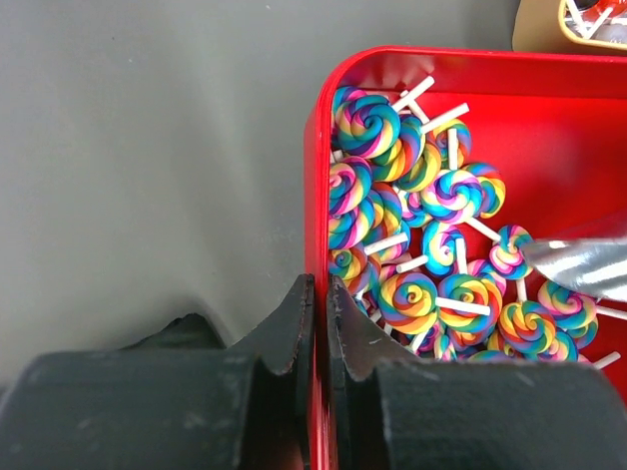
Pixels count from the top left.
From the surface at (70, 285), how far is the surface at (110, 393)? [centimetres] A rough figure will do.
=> Approximately 27cm.
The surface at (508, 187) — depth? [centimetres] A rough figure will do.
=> Approximately 19cm.
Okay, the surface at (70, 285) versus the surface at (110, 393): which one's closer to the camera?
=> The surface at (110, 393).
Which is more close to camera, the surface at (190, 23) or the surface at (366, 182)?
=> The surface at (366, 182).
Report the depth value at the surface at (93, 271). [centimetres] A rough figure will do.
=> Approximately 25cm.
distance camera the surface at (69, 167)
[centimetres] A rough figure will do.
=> Approximately 24cm.
